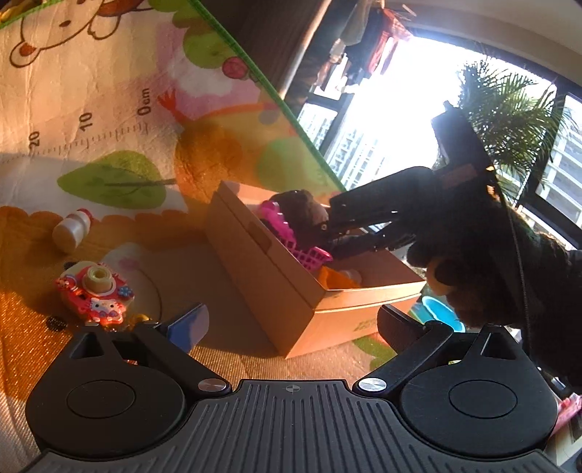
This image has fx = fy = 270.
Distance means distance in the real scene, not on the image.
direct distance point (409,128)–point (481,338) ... 271.1 cm
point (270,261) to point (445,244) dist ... 13.4 cm
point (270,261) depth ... 21.2 cm
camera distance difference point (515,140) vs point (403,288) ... 105.5 cm
